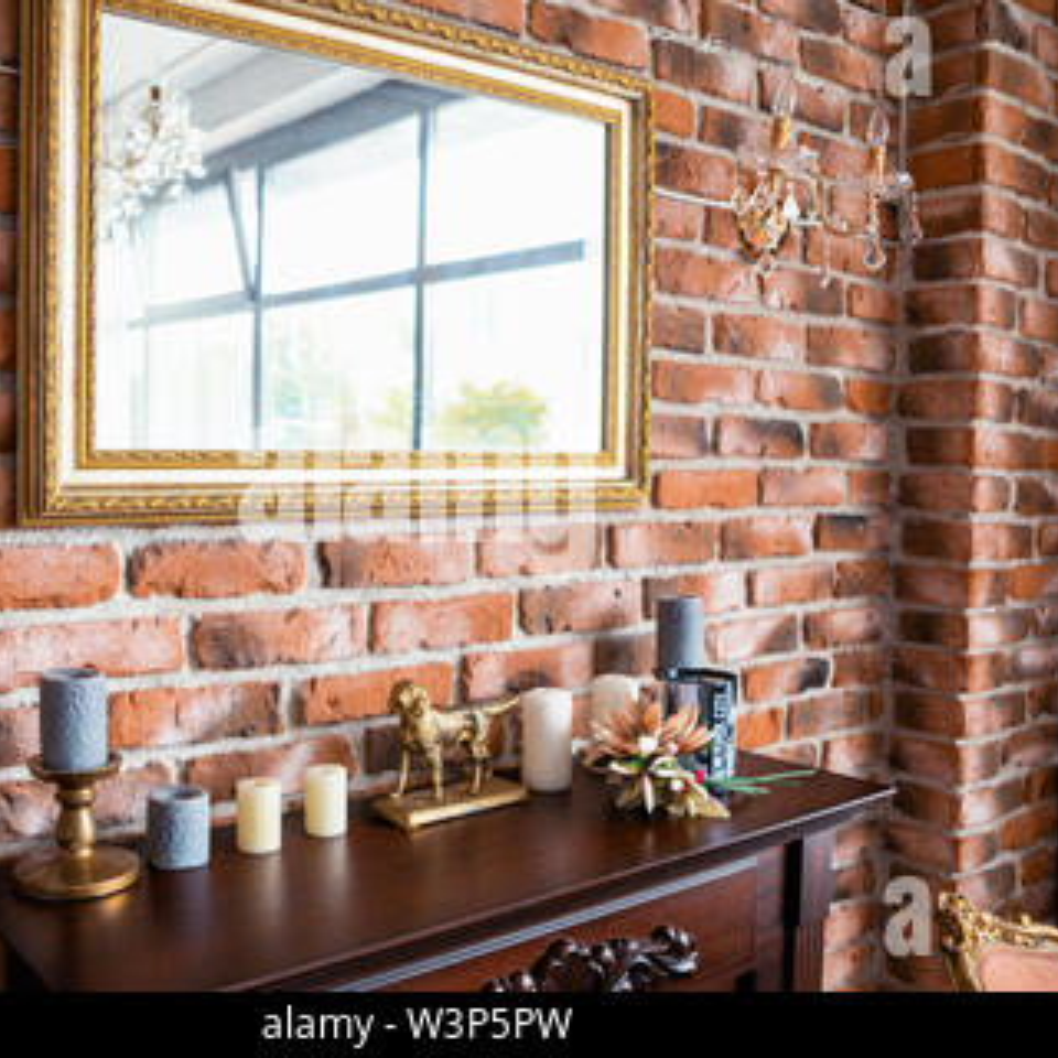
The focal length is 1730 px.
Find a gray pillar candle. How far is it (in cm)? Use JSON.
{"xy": [74, 719], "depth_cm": 166.3}
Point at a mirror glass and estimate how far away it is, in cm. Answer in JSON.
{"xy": [342, 259], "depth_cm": 195.6}
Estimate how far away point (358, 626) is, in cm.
201.1
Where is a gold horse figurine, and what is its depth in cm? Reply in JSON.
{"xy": [444, 732], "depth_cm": 191.2}
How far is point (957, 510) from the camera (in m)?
2.579
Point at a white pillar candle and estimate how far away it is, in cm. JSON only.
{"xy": [547, 742], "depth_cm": 201.7}
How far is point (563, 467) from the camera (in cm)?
217.5
